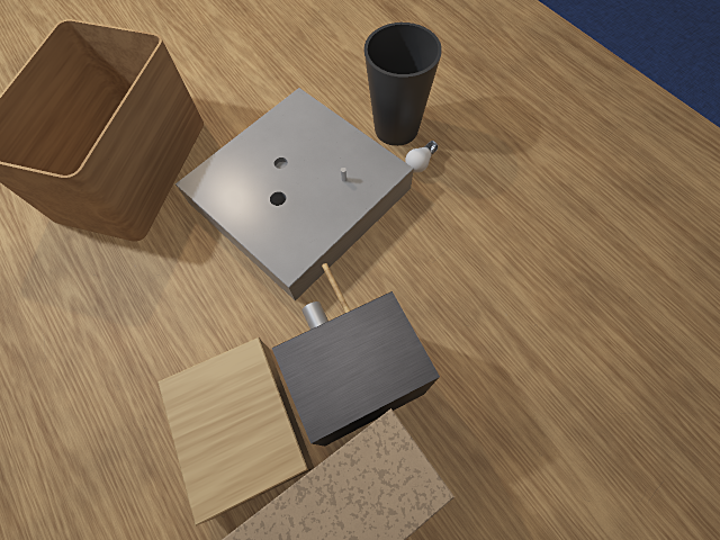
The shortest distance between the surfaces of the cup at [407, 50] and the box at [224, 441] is 236 mm.
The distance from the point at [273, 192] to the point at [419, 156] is 143 mm.
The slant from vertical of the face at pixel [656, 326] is 90°.
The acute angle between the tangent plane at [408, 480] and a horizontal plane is 0°.
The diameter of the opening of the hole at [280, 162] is 13 mm.
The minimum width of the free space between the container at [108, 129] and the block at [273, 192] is 25 mm.
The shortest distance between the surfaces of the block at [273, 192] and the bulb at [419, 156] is 11 mm.
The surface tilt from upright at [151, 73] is 0°.
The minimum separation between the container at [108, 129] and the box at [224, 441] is 152 mm.
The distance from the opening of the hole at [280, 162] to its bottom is 6 mm.
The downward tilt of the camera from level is 66°.
